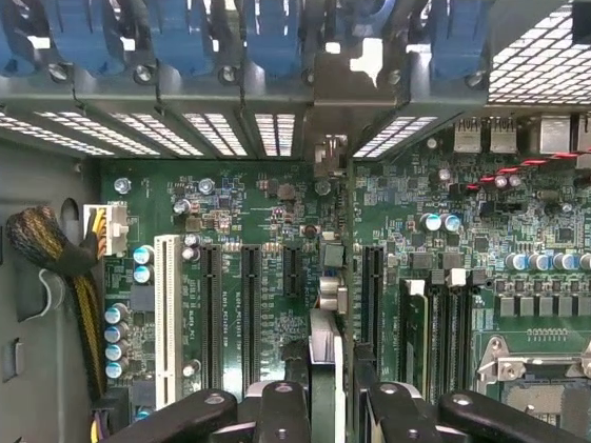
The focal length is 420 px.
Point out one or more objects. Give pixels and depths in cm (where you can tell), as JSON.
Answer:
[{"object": "motherboard", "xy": [264, 216], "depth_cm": 20.9}, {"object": "gpu", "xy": [334, 290]}]

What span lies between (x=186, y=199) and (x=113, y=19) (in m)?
0.12

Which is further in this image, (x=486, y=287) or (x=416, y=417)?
(x=486, y=287)

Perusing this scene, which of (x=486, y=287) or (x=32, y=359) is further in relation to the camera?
(x=486, y=287)

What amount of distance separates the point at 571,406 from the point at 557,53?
0.614 feet

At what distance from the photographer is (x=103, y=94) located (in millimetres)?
102

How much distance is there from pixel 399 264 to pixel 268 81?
0.14 meters

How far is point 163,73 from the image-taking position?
0.10 metres

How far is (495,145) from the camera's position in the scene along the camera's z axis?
19.5 cm

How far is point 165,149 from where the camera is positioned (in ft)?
0.59

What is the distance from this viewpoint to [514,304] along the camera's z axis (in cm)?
20.9

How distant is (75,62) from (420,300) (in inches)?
6.15

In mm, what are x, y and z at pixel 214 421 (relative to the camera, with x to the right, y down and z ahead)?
(-18, 45, 92)

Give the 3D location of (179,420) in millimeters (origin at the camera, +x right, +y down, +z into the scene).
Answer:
(-25, 43, 89)

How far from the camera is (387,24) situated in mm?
96

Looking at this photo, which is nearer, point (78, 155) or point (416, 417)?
point (416, 417)

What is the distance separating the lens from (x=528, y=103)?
0.17 meters

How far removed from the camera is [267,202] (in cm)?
20.9
